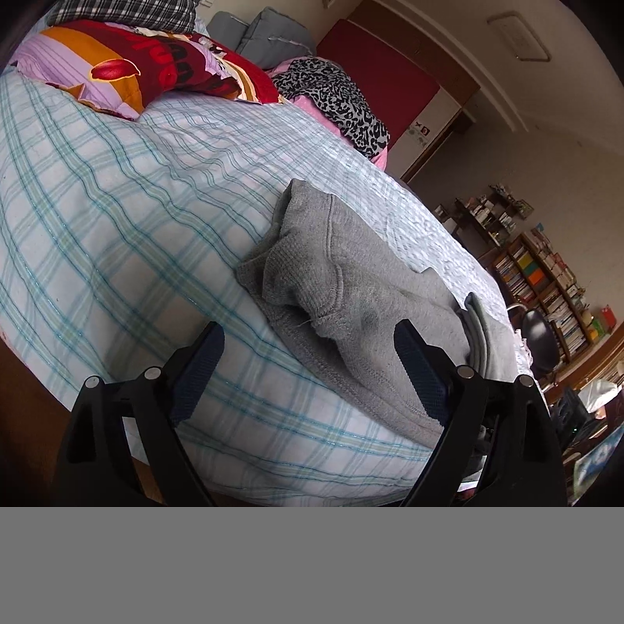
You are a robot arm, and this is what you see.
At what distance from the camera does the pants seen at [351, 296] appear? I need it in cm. It's roughly 12.1 centimetres from the lens.
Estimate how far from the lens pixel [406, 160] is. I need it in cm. The depth is 362.0 centimetres.
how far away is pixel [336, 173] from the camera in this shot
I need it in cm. Maybe 50.6 centimetres.
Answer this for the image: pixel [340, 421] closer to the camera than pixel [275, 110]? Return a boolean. true
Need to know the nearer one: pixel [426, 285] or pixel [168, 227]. Pixel [168, 227] is nearer.
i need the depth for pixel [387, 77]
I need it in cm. Its depth is about 263.0 centimetres.
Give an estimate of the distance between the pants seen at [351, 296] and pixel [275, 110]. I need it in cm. About 61.3 centimetres.
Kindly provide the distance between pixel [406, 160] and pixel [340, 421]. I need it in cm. Close to 423.6 centimetres.
